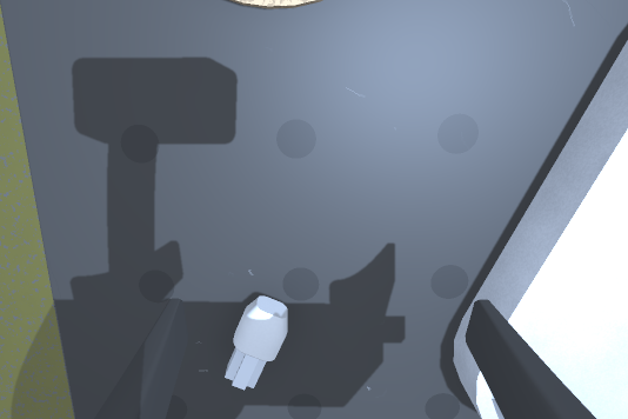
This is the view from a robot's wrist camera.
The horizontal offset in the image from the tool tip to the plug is 2.1 centimeters left.
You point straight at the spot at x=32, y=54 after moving 9.7 centimeters left and 5.7 centimeters up.
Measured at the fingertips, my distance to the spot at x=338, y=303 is 4.7 centimeters.
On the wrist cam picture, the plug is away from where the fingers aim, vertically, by 3.4 centimeters down.
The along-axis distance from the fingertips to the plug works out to 2.1 centimeters.
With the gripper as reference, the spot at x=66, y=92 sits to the left.
